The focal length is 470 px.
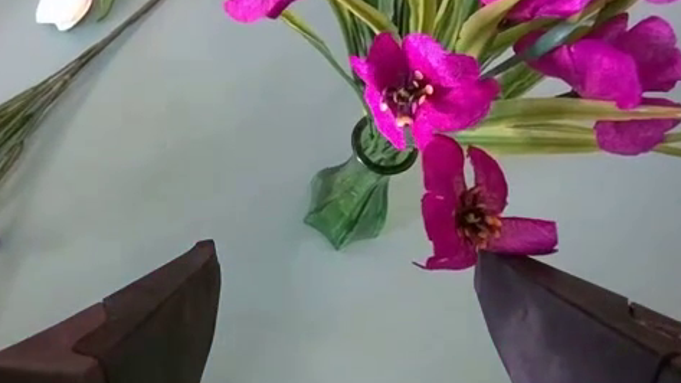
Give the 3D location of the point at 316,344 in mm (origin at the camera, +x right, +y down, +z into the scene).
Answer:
(-18, 107, 328)

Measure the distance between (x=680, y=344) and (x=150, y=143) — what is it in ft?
1.15

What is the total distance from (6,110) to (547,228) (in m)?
0.38

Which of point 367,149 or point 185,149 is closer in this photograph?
point 367,149

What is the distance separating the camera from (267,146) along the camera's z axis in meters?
0.37

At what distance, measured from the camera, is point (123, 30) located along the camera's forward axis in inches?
14.83

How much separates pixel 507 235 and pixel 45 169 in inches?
13.52

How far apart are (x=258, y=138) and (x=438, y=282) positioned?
178mm

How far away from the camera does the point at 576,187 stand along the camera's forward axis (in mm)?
409

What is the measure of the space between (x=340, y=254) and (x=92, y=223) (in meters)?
0.18

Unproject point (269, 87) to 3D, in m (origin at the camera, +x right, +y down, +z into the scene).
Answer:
(-0.059, -0.087, 0.384)

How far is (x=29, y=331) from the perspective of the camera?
29.3 cm

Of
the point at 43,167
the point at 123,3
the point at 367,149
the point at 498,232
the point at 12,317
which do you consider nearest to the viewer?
the point at 498,232

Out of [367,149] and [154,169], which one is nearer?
[367,149]

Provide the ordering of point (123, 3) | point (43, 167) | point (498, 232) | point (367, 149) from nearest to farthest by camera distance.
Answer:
point (498, 232) → point (367, 149) → point (43, 167) → point (123, 3)

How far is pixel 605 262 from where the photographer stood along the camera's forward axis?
391mm

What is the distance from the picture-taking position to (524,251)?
0.10 meters

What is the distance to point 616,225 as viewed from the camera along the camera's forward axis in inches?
15.92

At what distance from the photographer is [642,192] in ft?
1.38

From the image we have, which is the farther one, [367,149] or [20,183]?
[20,183]

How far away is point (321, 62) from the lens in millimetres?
400

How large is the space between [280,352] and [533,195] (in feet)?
0.79

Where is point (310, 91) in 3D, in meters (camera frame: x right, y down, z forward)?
(-0.026, -0.084, 0.390)
